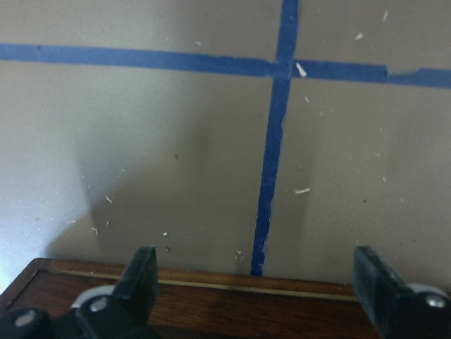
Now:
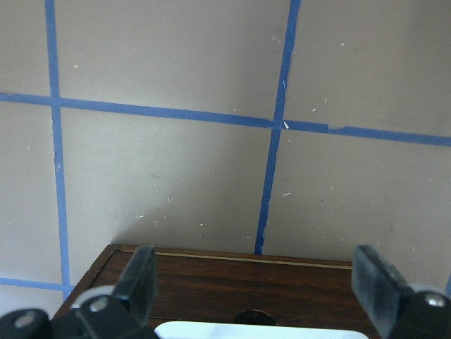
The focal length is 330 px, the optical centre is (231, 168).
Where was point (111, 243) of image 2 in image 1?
[40, 256]
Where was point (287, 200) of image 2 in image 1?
[303, 200]
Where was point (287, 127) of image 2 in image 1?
[303, 74]
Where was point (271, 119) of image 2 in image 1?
[272, 58]
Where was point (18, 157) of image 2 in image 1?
out of view
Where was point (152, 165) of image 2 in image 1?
[71, 147]
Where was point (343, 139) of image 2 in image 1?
[414, 94]
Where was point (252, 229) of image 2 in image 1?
[246, 241]
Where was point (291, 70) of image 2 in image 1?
out of view
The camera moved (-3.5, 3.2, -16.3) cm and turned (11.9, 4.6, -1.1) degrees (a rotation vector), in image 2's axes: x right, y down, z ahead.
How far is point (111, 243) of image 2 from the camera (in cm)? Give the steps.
Same point in image 1: (40, 256)
Lens distortion: small
With the camera's turn undone = (40, 256) rotated by (-11.9, -4.6, 1.1) degrees = (-18, 338)
Shift in x = -18 - 111 = -129 px
Pixels from centre = -18 - 231 = -249 px
Depth = (focal length * move right - pixels from centre * move ahead) / shift = (330 * (-3.5) - (-249) * (-16.3)) / (-129) = (-1155 - 4058.7) / (-129) = -5213.7 / (-129) = 40.4 cm
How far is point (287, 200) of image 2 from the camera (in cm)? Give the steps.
Same point in image 1: (303, 200)
Lens distortion: small
With the camera's turn undone = (303, 200) rotated by (-11.9, -4.6, 1.1) degrees = (277, 272)
Shift in y = 272 - 200 = 72 px
Pixels from centre = 272 - 168 = 104 px
Depth = (focal length * move down - pixels from centre * move ahead) / shift = (330 * 3.2 - 104 * (-16.3)) / 72 = (1056 - (-1695.2)) / 72 = 2751.2 / 72 = 38.2 cm
